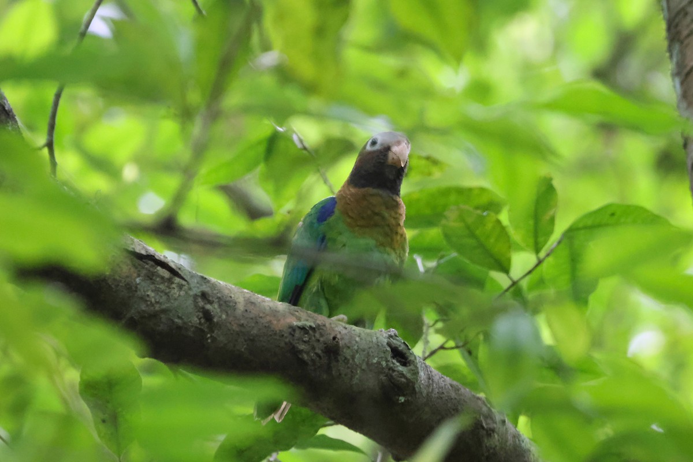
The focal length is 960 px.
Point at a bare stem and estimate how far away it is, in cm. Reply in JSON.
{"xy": [532, 267], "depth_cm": 64.0}
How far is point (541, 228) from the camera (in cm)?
63.0
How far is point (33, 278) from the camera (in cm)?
51.2
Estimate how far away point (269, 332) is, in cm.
56.5
